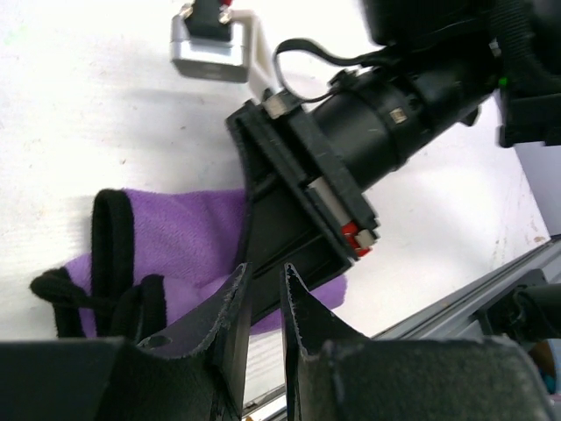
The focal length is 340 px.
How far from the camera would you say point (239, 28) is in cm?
16.9

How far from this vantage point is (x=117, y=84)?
0.722ft

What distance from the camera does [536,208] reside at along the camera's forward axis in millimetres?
574

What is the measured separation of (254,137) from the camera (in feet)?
0.53

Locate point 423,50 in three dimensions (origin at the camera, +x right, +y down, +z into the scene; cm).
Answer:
(7.0, -8.2, 17.1)

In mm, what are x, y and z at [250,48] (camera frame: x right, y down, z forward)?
(-18, -83, 171)

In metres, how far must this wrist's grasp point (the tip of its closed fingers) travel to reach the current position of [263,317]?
0.06

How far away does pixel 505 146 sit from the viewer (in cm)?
18.0

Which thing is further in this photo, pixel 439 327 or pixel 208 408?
pixel 439 327

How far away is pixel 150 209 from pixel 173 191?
4.2cm

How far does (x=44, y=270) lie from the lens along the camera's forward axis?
0.560ft

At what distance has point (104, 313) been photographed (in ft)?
0.52

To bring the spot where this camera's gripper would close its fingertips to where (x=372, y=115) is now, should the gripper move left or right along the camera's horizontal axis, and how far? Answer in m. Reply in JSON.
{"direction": "right", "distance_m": 0.052}

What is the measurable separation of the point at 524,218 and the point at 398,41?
19.55 inches

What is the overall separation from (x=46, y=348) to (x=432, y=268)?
372 mm

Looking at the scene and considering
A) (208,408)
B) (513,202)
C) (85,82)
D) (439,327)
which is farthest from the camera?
(513,202)

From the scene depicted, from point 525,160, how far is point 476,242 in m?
0.34

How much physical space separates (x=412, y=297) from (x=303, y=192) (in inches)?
8.32

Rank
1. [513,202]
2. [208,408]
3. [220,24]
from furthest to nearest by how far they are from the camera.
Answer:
[513,202] > [220,24] > [208,408]

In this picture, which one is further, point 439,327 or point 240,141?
point 439,327

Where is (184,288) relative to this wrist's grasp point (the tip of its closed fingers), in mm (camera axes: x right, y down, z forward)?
(-47, 16, 35)

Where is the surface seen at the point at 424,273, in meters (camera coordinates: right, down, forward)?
(0.141, 0.061, 0.346)

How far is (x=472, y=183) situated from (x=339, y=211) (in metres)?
0.38

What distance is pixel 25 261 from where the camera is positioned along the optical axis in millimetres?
167

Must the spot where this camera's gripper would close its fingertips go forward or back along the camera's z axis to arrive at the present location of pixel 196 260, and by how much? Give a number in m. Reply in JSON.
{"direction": "forward", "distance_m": 0.046}

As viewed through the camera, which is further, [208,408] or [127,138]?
[127,138]

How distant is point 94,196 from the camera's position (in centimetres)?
19.4
